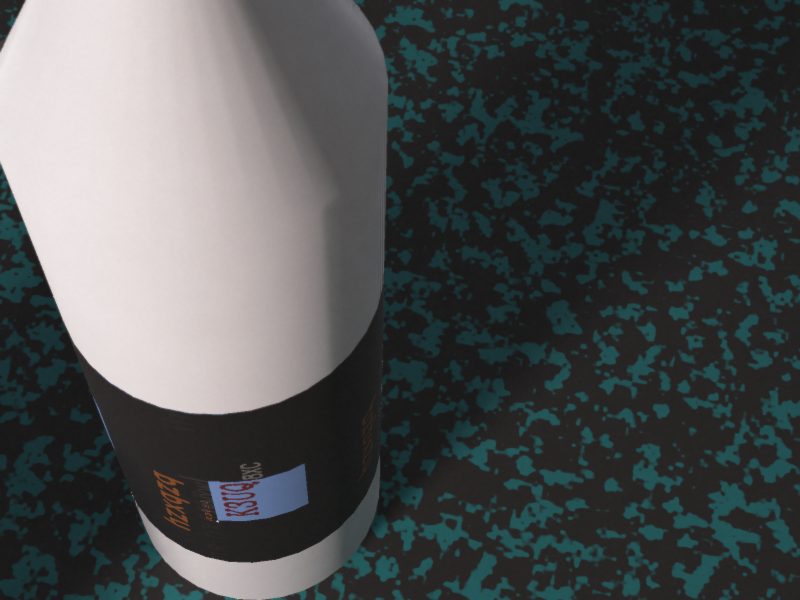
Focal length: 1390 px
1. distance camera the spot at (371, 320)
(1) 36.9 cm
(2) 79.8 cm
(1) 36.9 cm
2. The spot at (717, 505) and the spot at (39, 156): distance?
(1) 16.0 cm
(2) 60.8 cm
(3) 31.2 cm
(3) 31.2 cm
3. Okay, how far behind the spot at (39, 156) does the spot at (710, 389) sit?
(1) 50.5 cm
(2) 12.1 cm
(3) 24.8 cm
(3) 24.8 cm
